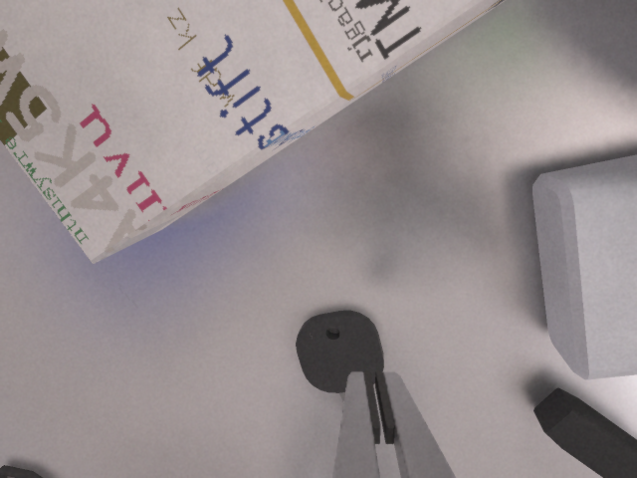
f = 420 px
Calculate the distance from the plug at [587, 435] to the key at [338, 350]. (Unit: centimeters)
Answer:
6.6
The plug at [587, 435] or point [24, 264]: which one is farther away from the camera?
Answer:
point [24, 264]
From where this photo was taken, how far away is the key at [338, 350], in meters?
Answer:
0.118
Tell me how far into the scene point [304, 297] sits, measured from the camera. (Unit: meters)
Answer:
0.119
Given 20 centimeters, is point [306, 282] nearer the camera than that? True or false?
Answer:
true
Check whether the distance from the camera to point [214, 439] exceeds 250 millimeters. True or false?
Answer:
false
